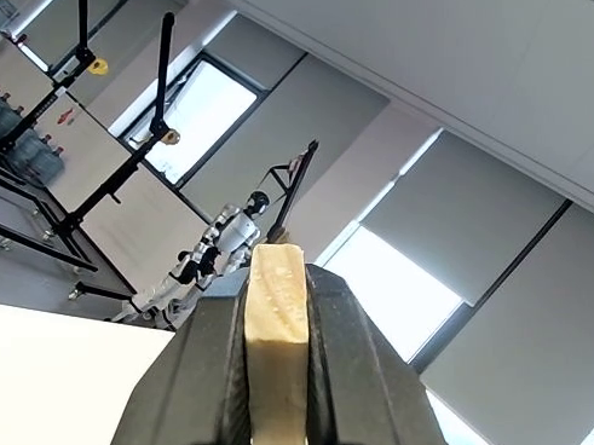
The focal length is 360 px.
- straight-line distance the surface at (28,316) to the surface at (220,304) (centimeters): 57.5
- the surface at (283,263) depth from viewpoint (centimeters): 9.3
- the surface at (580,156) z-depth (centimeters): 220.9
- lens-to-surface at (574,190) distance (centimeters): 241.7
